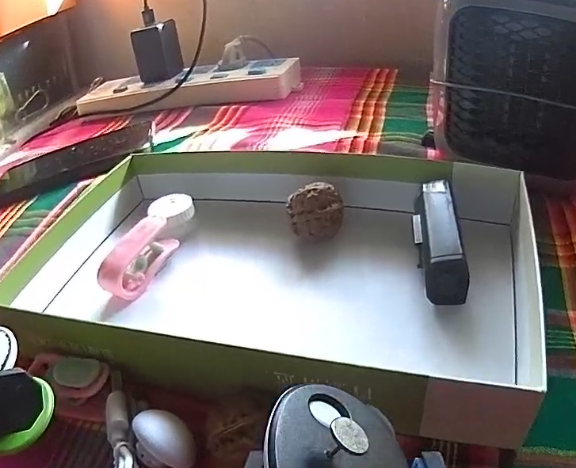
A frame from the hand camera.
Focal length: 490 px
What distance separates the point at (406, 359) from the camera? Reply in plain English.
Answer:
Maybe 18.6 cm.
Is the point at (360, 228) in excess of 56 cm from the lens? (Y/N)
Answer:
N.
what is distance between the point at (490, 310) and the point at (336, 438)
Reply in plain English.
Answer:
Just about 12.4 cm.
I'd like the distance from the camera to the point at (480, 123). Reply in plain English.
Answer:
About 27.5 cm.
What is the Euclidean distance between the point at (360, 228) and the point at (416, 321)? Reply in plain English.
Answer:
Around 7.3 cm.
